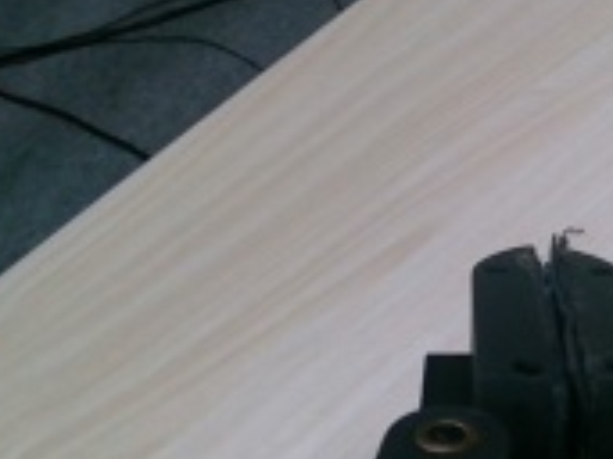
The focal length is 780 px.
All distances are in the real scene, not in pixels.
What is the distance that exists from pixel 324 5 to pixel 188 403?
3.629ft

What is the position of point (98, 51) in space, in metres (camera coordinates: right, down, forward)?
(-0.352, -0.310, 1.504)

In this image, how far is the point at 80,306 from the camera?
331 mm

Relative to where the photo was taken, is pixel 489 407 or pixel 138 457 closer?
pixel 489 407

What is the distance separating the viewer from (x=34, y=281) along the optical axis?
0.349 meters

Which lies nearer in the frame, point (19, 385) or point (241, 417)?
point (241, 417)

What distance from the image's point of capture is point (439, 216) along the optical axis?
0.895 feet

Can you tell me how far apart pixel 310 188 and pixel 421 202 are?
4.7 cm

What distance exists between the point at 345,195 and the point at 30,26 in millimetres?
1480

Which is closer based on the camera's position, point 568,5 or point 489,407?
point 489,407

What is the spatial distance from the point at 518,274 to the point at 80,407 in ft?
0.770

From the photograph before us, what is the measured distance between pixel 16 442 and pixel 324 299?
130 millimetres

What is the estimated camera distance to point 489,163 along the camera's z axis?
0.274 metres

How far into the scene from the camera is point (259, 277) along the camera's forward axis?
297 millimetres

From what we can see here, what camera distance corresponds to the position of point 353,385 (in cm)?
25.8

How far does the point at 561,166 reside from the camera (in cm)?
26.0

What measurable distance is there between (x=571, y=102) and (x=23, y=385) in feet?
0.766

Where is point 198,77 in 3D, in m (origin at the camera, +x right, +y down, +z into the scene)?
(-0.165, -0.247, 1.357)

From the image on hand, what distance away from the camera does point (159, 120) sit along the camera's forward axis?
1.349 m

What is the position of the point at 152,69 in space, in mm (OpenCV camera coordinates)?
(-248, -267, 1418)

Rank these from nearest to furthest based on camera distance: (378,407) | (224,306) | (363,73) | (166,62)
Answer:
(378,407), (224,306), (363,73), (166,62)

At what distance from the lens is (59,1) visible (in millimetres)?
1634

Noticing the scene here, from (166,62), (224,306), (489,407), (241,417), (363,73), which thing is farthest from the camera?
(166,62)
